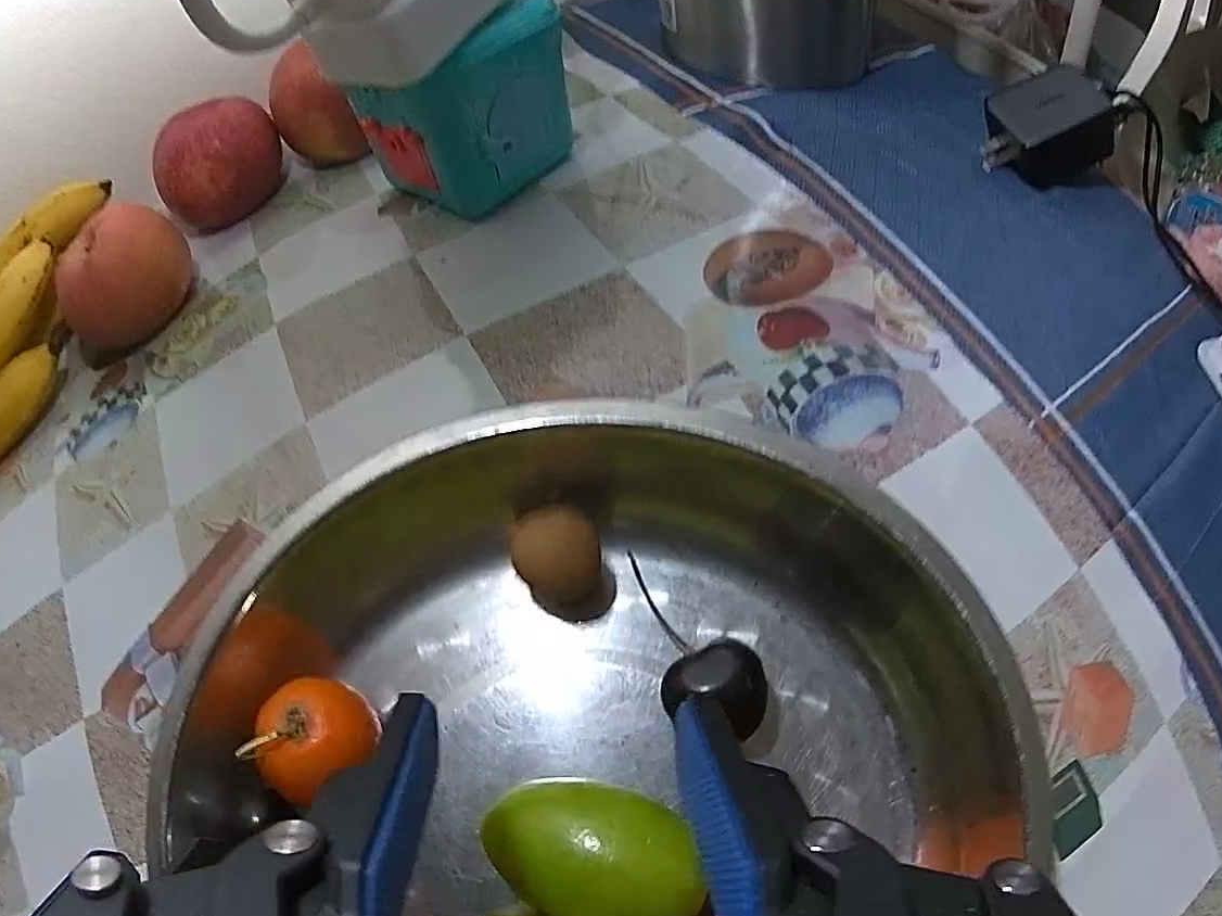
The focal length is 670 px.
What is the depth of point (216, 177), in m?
0.271
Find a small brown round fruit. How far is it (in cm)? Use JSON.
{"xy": [557, 551], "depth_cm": 17.9}
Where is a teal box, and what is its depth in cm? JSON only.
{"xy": [467, 135], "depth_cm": 22.3}
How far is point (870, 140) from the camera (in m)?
0.255
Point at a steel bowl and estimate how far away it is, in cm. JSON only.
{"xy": [901, 723], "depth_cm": 15.7}
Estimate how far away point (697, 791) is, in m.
0.098
